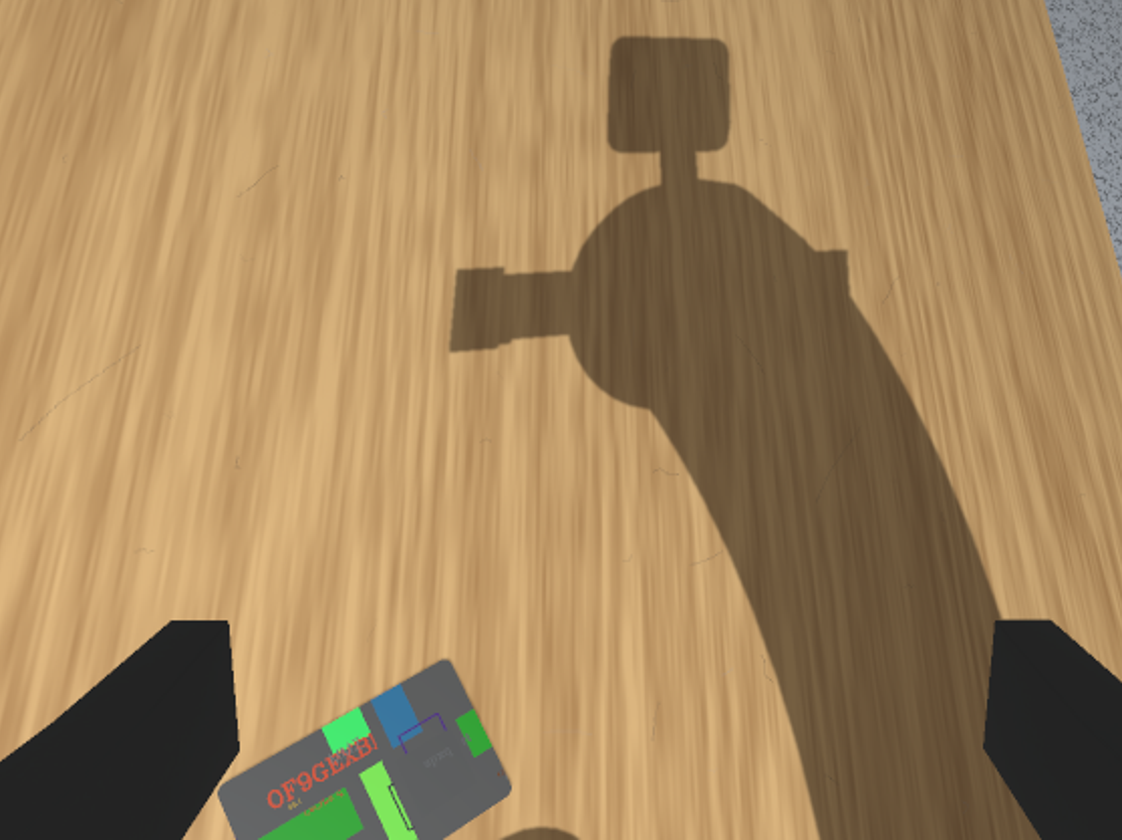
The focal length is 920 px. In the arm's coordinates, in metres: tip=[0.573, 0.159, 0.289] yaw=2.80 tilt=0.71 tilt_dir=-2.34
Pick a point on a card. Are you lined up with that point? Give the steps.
Card: pixel (377, 772)
Where the gripper would land if lowered vertically: (394, 744)
Offset right in the picture ≈ -0.004 m
Offset up in the picture ≈ -0.010 m
Picture right, in the arm's axes = (cos(yaw), sin(yaw)) = (cos(2.80), sin(2.80)) = (-0.942, 0.335)
Picture up, in the arm's axes = (-sin(yaw), cos(yaw)) = (-0.335, -0.942)
Move = offset right * picture right + offset up * picture up = -0.004 * (-0.942, 0.335) + (-0.010) * (-0.335, -0.942) = (0.007, 0.008) m
New position = tip + move = (0.573, 0.159) + (0.007, 0.008) = (0.580, 0.167) m
Distance to move = sqrt(0.007^2 + 0.008^2) = 0.011 m
Lined up (within 0.02 m)? 0.011 < 0.02, so yes
